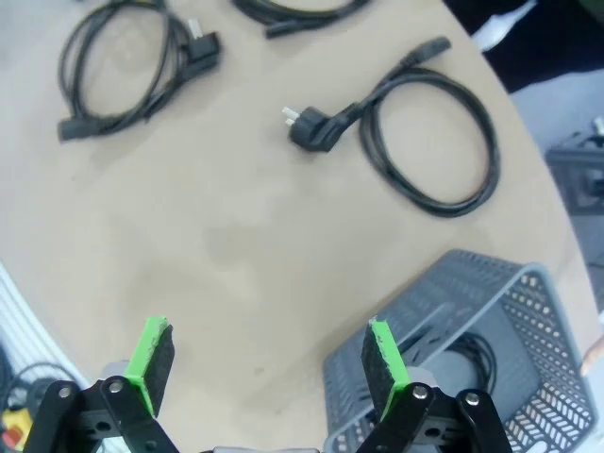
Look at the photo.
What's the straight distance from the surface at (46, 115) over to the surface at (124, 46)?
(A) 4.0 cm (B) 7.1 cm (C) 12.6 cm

C

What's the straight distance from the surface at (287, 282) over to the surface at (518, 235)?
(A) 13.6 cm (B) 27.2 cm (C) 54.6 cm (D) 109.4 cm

B

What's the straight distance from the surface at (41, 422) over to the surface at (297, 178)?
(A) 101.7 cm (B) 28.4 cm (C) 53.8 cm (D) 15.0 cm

B

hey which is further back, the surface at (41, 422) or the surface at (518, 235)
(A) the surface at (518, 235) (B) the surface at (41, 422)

A

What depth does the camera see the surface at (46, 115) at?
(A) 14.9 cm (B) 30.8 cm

B

